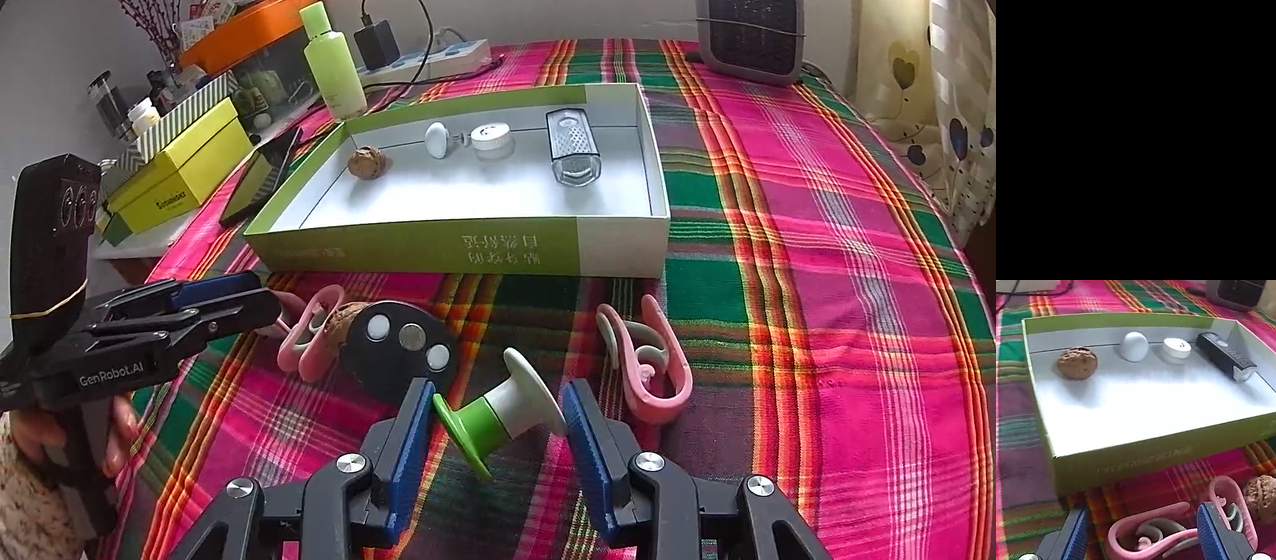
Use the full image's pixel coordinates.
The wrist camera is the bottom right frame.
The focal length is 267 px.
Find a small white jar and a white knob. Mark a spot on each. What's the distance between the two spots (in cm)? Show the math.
Small white jar: pixel (1177, 350), depth ≈ 22.9 cm
White knob: pixel (1133, 346), depth ≈ 21.9 cm
Gap in the image plane ≈ 3.9 cm
Depth gap = 22.9 − 21.9 = 1.0 cm
Total distance = √(gap in the image plane² + depth gap²) = √(3.9² + 1.0²) = 4.0 cm
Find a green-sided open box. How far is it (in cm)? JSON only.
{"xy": [1177, 456], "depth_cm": 15.7}
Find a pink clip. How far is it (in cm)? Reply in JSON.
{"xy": [1146, 549], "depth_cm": 11.8}
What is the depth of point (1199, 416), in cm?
20.5
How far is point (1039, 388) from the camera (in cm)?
18.5
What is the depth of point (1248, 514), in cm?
13.6
